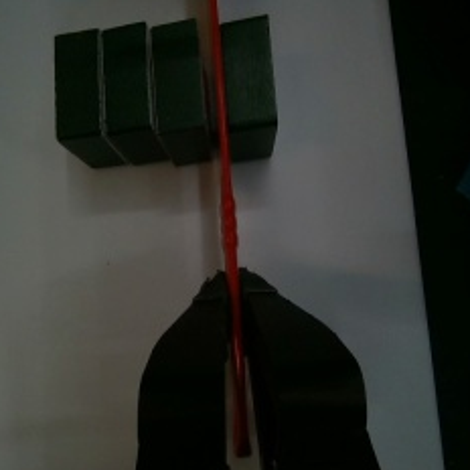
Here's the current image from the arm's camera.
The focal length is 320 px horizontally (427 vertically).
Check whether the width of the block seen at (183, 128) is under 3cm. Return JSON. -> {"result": true}
